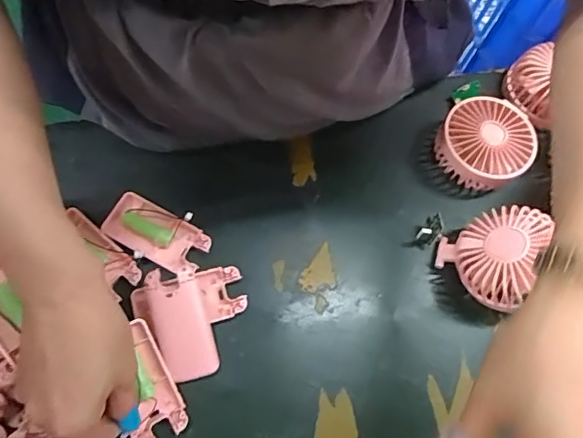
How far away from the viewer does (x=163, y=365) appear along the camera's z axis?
37.6 cm

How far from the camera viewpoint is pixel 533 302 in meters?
0.231

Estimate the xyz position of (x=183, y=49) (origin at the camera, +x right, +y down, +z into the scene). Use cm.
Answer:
(-6.5, -10.2, 27.6)

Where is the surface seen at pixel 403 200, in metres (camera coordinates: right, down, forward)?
(0.111, -0.019, 0.466)

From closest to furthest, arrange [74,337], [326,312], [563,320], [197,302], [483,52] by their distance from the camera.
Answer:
1. [563,320]
2. [74,337]
3. [197,302]
4. [326,312]
5. [483,52]

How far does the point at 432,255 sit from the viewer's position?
0.447 meters

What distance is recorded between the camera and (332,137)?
47.7cm

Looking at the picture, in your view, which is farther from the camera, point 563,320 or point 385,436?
point 385,436

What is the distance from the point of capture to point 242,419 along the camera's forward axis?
38.4 centimetres

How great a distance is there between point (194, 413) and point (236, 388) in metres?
0.039

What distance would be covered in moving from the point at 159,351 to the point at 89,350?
0.106 m

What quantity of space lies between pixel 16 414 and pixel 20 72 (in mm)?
262

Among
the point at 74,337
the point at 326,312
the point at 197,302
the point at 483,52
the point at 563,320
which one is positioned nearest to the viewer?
the point at 563,320

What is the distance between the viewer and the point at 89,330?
276 mm

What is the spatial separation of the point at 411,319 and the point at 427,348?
0.028 meters

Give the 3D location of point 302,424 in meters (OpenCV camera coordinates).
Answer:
(0.009, 0.171, 0.385)

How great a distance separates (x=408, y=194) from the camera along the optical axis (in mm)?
469

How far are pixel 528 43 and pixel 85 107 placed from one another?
0.466 metres

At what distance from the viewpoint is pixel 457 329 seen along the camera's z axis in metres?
0.428

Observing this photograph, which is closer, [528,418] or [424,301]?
[528,418]

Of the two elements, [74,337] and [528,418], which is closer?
[528,418]

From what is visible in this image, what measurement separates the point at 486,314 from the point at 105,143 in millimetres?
389

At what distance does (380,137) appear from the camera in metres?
0.488
